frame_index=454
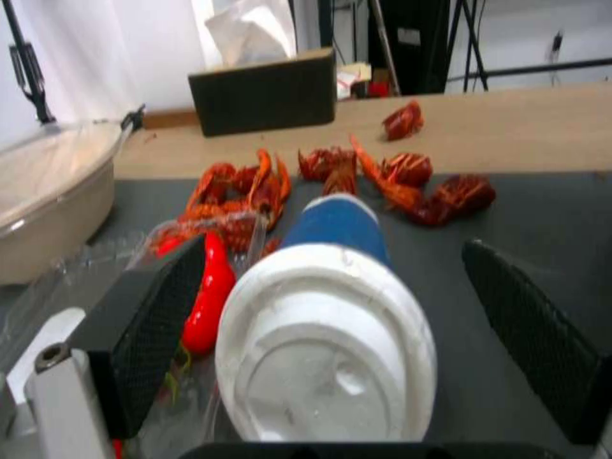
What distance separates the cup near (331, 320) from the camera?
114 mm.
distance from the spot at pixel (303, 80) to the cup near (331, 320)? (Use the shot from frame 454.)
402 mm.
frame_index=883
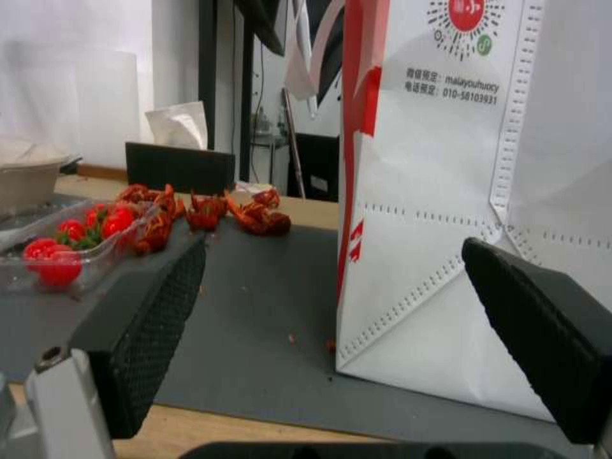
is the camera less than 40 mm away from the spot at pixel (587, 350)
No.
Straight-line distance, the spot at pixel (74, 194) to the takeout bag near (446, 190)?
676 mm.
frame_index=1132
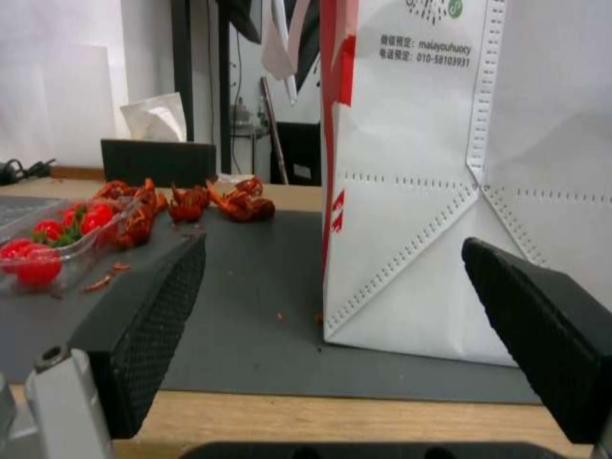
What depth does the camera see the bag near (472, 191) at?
192 mm.
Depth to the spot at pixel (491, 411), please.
181 mm.
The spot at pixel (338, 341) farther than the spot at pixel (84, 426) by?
161 mm.
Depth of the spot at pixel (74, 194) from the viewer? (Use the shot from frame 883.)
597 mm.
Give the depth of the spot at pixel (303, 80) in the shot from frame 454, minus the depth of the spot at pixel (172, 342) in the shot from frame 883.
372 mm.
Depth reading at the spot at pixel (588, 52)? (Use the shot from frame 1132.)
170 mm.
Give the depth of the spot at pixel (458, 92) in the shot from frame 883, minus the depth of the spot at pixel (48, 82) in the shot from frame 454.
-504 mm.
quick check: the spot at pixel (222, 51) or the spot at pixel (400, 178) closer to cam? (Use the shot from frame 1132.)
The spot at pixel (400, 178).
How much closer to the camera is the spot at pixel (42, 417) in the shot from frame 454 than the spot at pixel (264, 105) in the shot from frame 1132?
2432 mm.
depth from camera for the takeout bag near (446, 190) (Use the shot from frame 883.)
188 mm.
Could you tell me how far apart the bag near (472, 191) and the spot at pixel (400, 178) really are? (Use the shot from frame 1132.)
45 mm.
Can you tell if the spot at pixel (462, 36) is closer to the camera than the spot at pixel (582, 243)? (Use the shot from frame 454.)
No.
